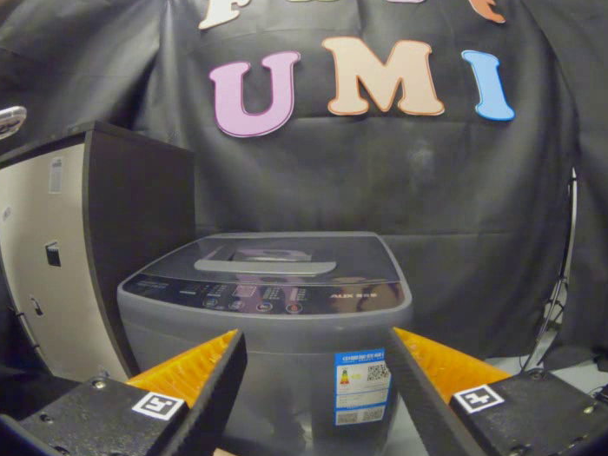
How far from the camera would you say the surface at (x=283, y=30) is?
It's 68.6 cm away.
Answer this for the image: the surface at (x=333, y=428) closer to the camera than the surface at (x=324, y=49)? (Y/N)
Y.
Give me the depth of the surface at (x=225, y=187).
It's roughly 81.7 cm from the lens.
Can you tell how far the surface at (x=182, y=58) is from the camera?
Roughly 77.2 cm from the viewpoint.
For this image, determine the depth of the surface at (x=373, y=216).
Close to 73.5 cm.
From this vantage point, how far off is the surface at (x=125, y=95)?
The surface at (x=125, y=95) sits about 70.3 cm away.
